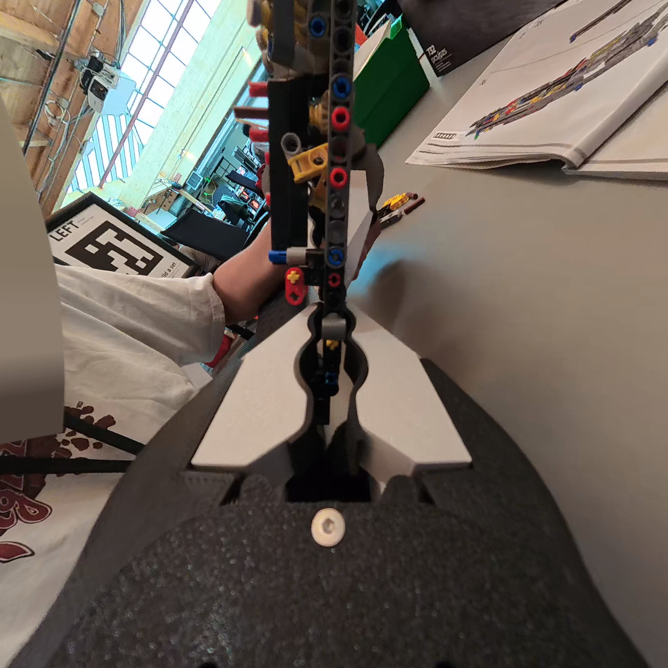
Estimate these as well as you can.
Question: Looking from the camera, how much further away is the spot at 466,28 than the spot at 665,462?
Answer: 284 millimetres

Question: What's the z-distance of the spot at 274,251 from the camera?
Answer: 121 millimetres

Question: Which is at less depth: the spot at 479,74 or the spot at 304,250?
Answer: The spot at 304,250

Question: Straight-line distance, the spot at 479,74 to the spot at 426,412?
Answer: 478 millimetres

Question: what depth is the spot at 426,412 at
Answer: 76 millimetres

